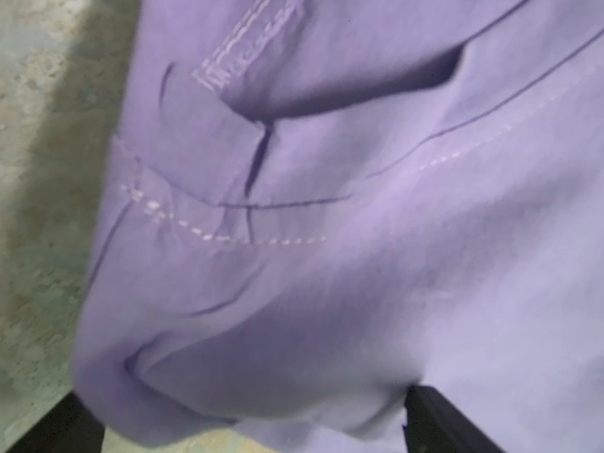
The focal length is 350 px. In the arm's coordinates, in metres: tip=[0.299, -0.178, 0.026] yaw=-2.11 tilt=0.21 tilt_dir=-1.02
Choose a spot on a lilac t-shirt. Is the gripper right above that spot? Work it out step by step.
Lilac t-shirt: at (435, 164)
Where the gripper would land: (252, 382)
Gap right in the image ≈ 0.044 m
Gap up in the image ≈ 0.058 m
Image right, in the arm's axes = (cos(yaw), sin(yaw)) = (cos(-2.11), sin(-2.11)) = (-0.513, -0.858)
Image up, in the arm's axes = (-sin(yaw), cos(yaw)) = (0.858, -0.513)
Move = gap right · image right + gap up · image up = 0.044 · (-0.513, -0.858) + 0.058 · (0.858, -0.513) = (0.027, -0.068) m
New position = tip + move = (0.299, -0.178) + (0.027, -0.068) = (0.326, -0.246) m
Length of the move = √(0.027² + (-0.068)²) = 0.073 m
Lined up (within 0.02 m)? 0.073 ≥ 0.02, so no
